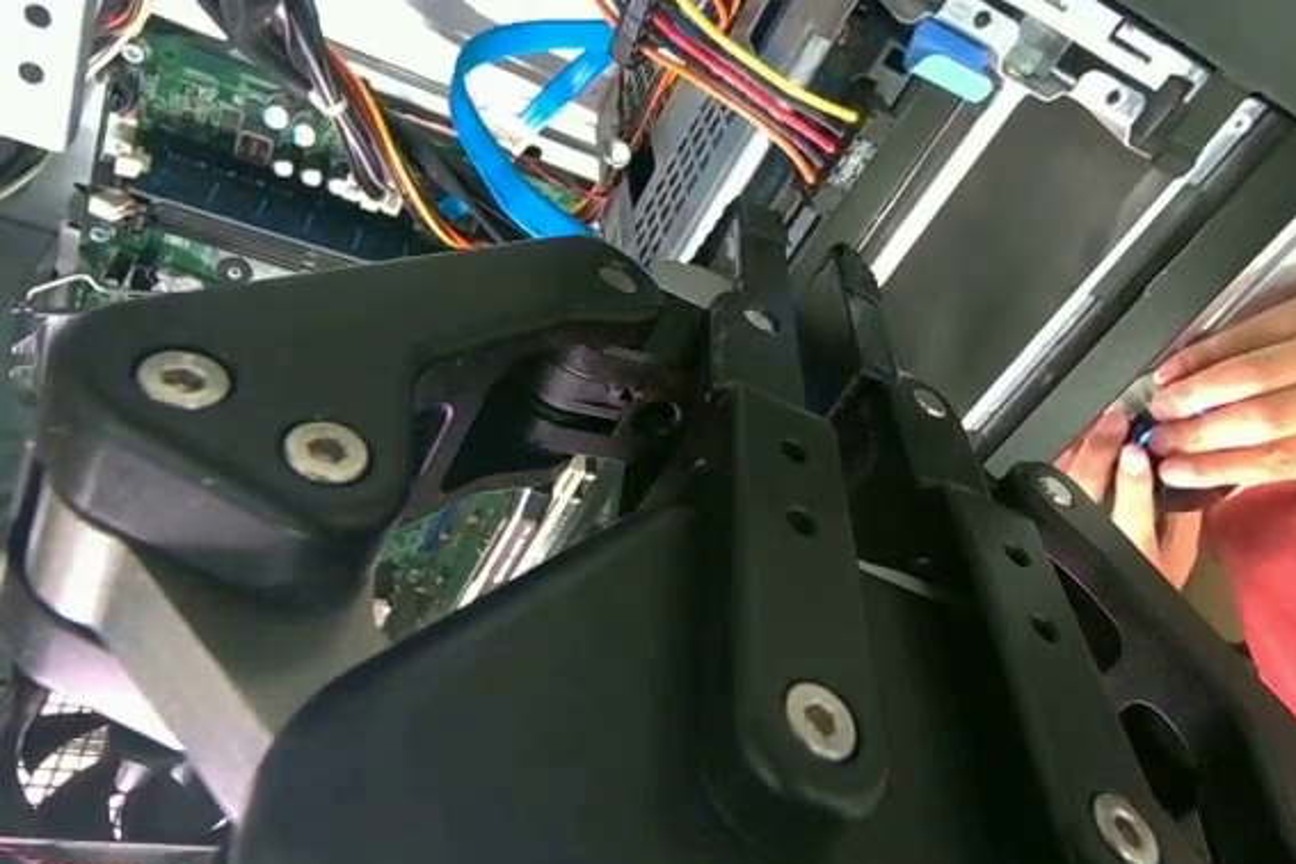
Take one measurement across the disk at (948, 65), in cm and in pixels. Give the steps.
True span ≈ 1.2 cm
Endpoints: (938, 87), (965, 31)
Apparent span = √((965 - 938)² + (87 - 31)²) = 62 px
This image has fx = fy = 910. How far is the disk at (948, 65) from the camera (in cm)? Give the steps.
Depth = focal length × true span / apparent span = 910 × 1.2 / 62 = 17.6 cm
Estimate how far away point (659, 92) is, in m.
0.257
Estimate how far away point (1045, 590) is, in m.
0.093
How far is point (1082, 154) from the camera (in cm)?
23.7
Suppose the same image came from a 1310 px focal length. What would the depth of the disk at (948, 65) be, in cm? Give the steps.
Depth = focal length × true span / apparent span = 1310 × 1.2 / 62 = 25.4 cm
